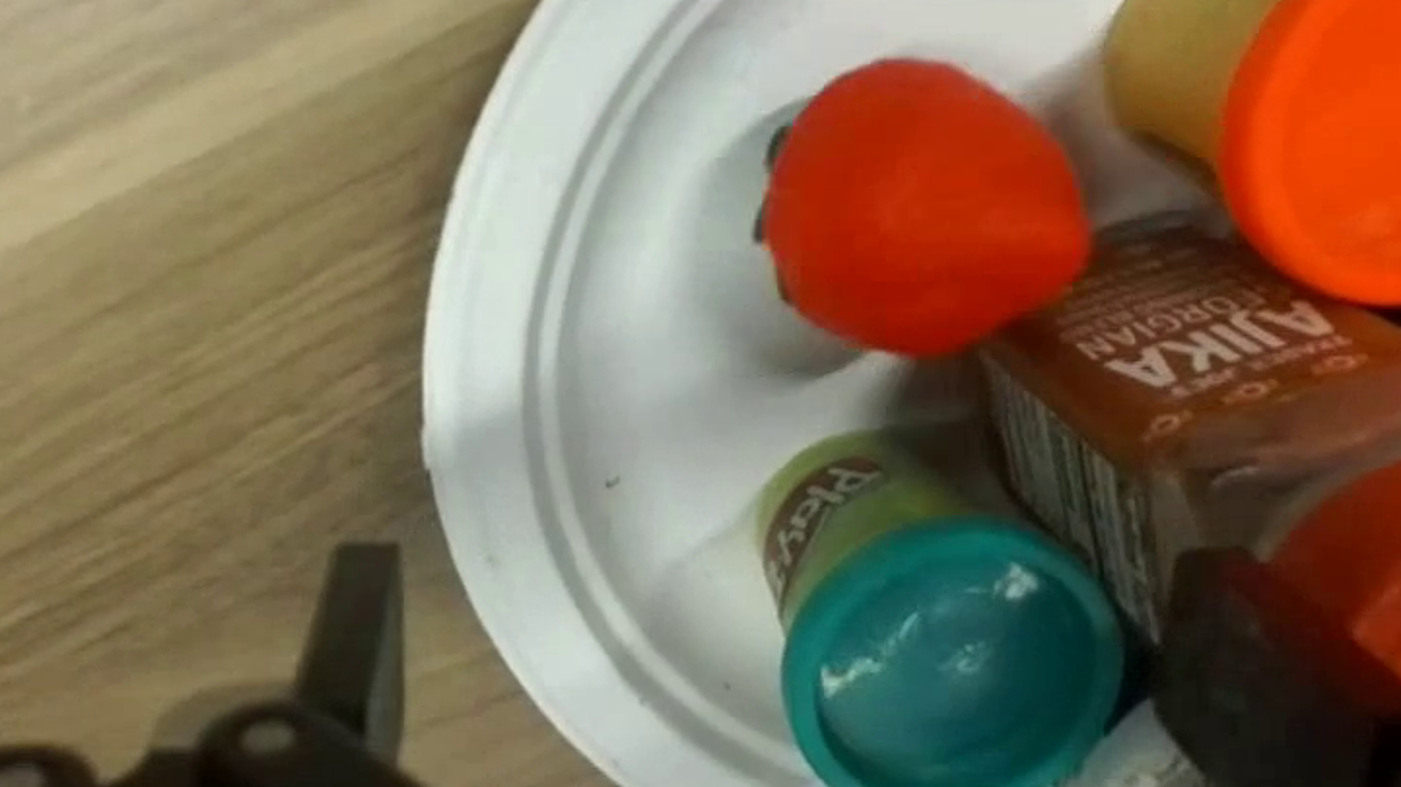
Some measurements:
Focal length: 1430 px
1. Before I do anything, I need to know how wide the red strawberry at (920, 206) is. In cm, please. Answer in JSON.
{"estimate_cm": 4.0}
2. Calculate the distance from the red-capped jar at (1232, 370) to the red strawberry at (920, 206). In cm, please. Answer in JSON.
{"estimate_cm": 4.8}
